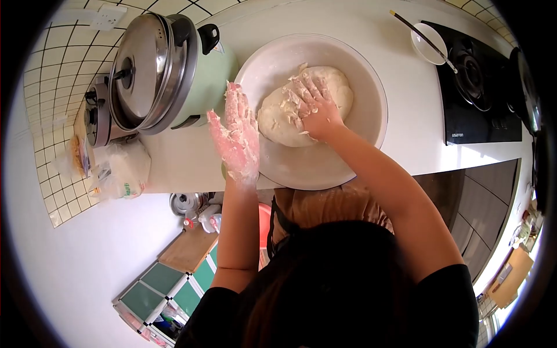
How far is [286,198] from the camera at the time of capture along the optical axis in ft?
1.492

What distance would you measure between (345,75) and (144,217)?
1.741 metres

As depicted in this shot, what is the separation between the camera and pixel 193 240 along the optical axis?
4.076 feet

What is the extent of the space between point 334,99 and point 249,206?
0.296 metres

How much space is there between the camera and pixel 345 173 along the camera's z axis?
0.390 meters

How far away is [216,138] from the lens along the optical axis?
0.751ft

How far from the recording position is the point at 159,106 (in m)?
0.278

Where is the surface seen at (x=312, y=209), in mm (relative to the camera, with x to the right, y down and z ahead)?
(76, 79, 366)

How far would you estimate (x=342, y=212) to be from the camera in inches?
12.91

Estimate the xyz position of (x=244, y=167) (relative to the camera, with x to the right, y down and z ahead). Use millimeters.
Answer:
(-46, -7, 256)

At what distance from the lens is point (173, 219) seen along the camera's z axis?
1344 mm

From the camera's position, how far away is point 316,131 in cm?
36.5

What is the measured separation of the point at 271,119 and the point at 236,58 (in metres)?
0.208

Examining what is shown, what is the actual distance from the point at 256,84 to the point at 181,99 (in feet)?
0.649

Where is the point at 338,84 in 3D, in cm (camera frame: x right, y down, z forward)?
(14.5, -20.1, 35.7)

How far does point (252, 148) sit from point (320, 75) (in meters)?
0.238

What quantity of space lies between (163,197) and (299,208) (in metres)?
1.505

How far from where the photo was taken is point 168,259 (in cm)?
107.4
